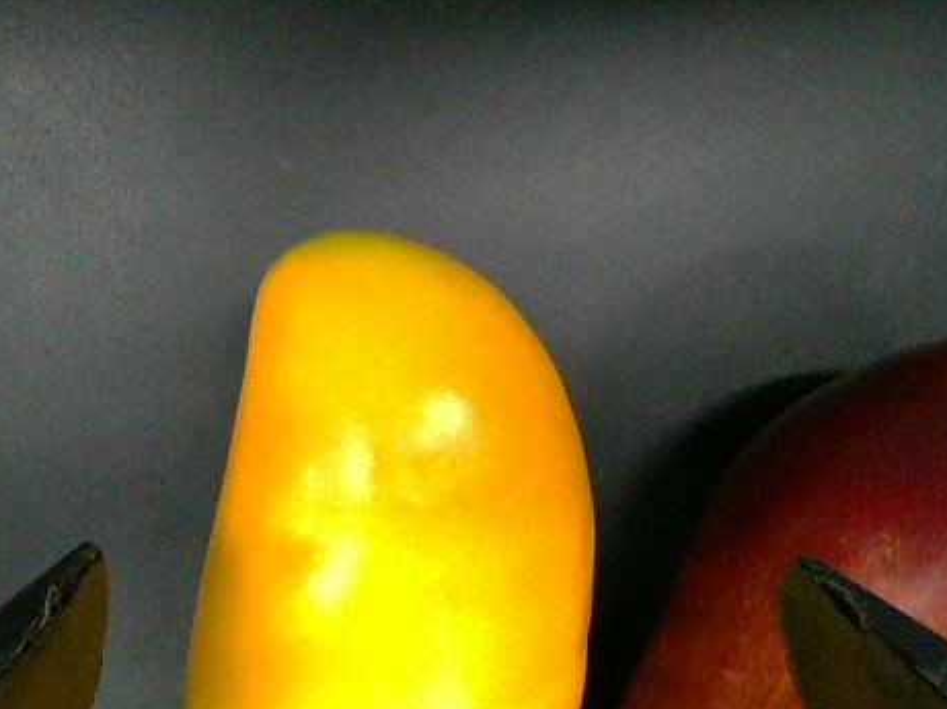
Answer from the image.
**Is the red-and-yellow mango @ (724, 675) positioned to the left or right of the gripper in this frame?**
Right

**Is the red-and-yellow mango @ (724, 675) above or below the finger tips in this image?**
Below

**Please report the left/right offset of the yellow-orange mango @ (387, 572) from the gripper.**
Left 0.6 cm

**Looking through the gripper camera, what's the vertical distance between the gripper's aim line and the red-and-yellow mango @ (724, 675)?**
Down 3.0 cm

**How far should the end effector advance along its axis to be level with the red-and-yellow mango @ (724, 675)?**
~1.1 cm

